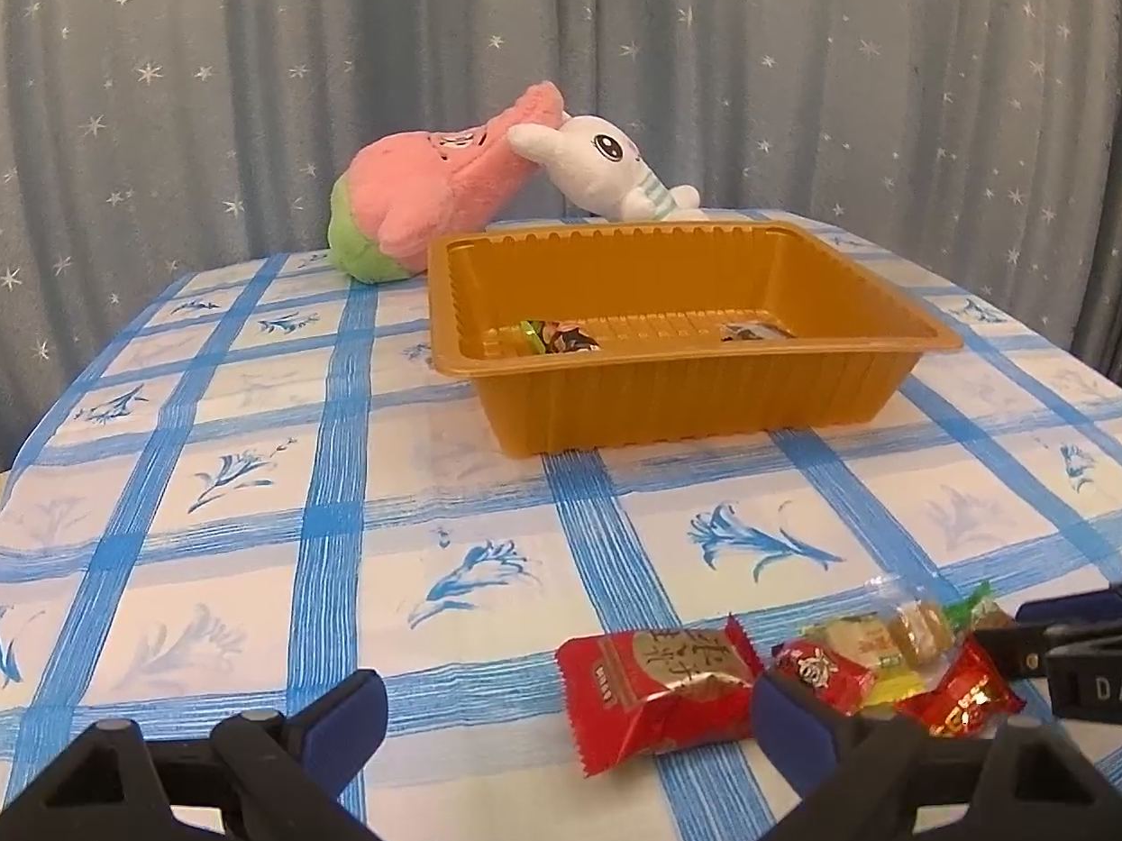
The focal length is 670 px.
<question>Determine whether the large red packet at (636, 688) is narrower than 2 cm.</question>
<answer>no</answer>
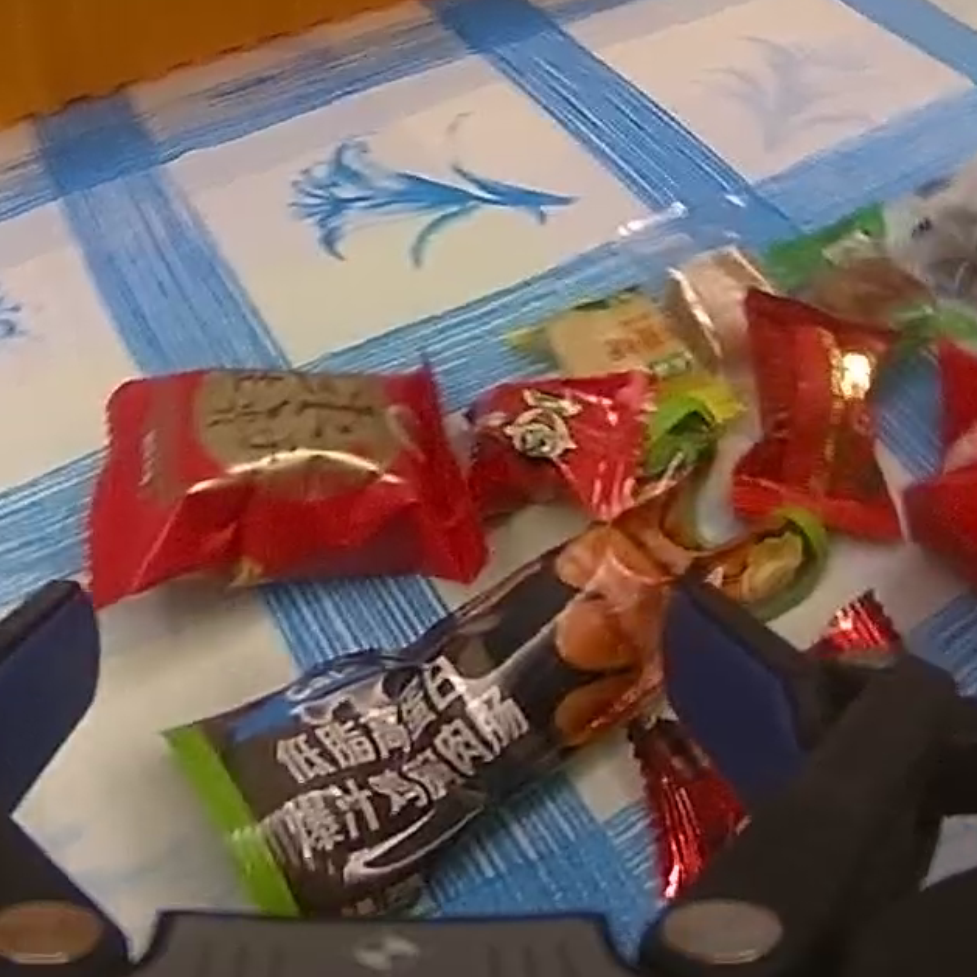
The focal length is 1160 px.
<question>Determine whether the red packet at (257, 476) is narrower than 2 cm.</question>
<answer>no</answer>
